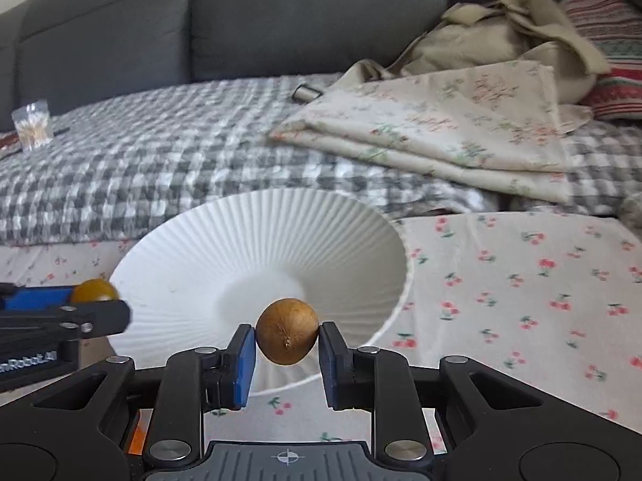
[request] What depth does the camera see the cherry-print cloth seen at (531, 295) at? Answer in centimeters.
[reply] 24.9 centimeters
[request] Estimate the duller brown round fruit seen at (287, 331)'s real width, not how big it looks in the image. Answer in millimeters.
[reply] 24 millimeters
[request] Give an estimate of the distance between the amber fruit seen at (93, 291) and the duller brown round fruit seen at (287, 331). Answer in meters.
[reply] 0.128 meters
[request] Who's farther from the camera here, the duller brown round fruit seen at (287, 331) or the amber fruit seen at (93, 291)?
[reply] the amber fruit
